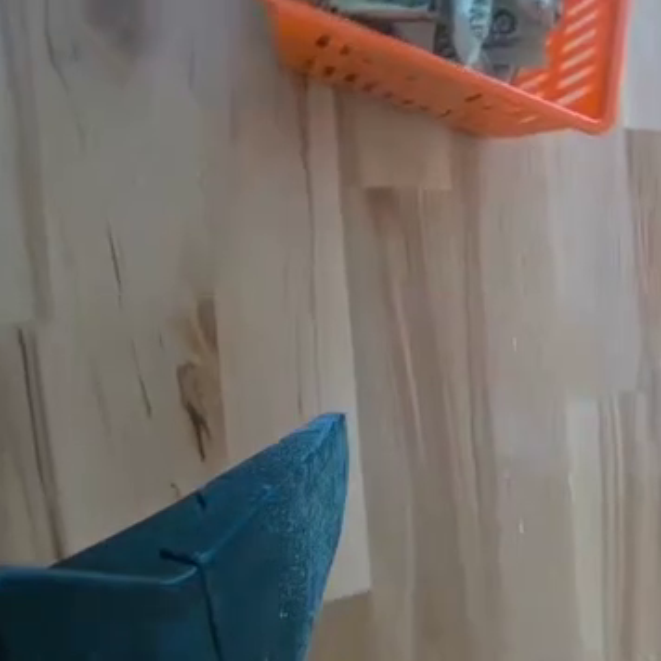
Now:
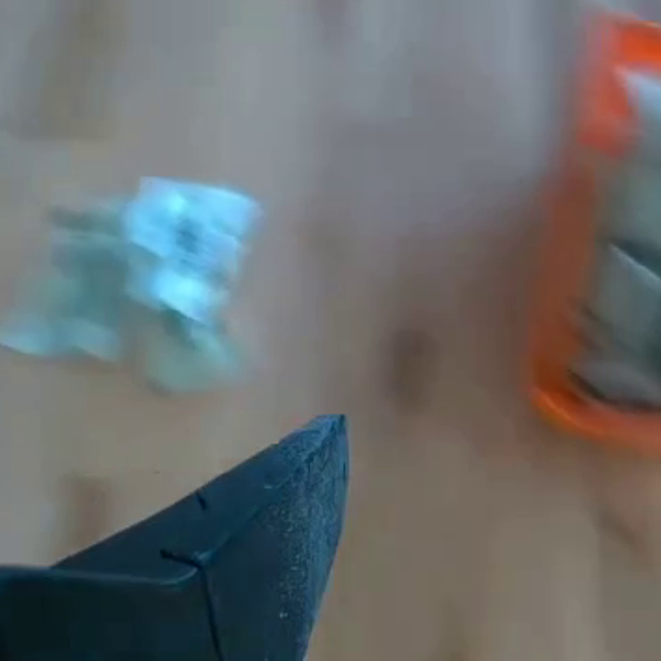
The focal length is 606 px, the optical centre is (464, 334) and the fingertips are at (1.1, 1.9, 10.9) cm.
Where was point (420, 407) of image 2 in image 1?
[141, 45]
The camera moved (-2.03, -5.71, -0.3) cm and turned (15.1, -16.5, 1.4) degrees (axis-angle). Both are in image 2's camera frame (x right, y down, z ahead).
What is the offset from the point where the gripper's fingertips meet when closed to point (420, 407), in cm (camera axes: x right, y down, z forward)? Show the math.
Same point in image 1: (141, 45)
Lens distortion: small
With the camera's turn undone = (141, 45) rotated by (-15.1, 16.5, -1.4) degrees = (352, 246)
Shift in y = 246 - 407 = -161 px
Pixels from centre = 246 - 334 = -88 px
Depth = (focal length * move down - pixels from centre * move ahead) / shift = (606 * (-5.71) - (-88) * (-0.3)) / (-161) = (-3460.26 - 26.4) / (-161) = -3486.66 / (-161) = 21.7 cm
Right of the camera = (x - centre x) * depth / focal length = (420 - 464) * 21.7 / 606 = -1.6 cm
Down from the camera = (y - centre y) * depth / focal length = (407 - 334) * 21.7 / 606 = 2.6 cm
Offset = (right, down, depth) - fingertips = (-1.6, 2.6, 21.7) - (1.1, 1.9, 10.9) = (-2.7, 0.7, 10.8) cm
Between the fingers? no
